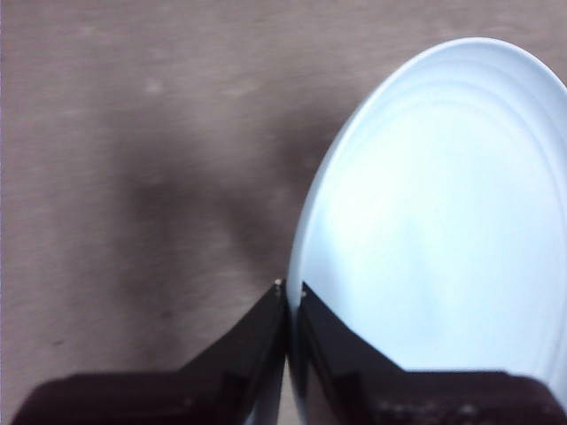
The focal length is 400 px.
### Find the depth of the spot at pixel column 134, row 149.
13.4 inches.

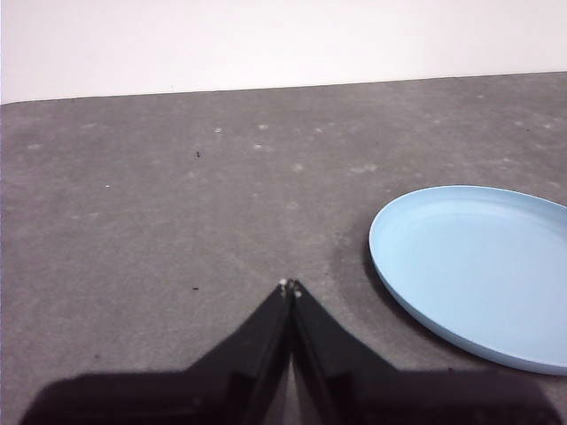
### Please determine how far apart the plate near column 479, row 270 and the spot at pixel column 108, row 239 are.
12.3 inches.

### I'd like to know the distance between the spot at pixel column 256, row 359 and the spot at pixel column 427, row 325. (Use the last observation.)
8.1 inches.

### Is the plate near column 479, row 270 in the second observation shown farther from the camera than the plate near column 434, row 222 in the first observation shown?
Yes.

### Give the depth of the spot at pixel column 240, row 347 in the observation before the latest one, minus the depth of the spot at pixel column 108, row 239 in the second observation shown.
-10.6 inches.

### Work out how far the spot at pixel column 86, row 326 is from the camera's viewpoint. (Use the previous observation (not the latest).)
11.3 inches.

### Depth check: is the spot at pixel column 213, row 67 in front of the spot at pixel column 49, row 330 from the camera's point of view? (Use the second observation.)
No.

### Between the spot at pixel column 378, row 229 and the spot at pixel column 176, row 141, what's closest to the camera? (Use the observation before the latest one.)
The spot at pixel column 378, row 229.

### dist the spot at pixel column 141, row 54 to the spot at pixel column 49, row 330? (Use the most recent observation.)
22.0 inches.

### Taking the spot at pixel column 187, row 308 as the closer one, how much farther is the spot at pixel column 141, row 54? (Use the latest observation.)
16.0 inches.

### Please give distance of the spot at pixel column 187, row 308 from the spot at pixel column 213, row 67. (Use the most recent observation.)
22.0 inches.

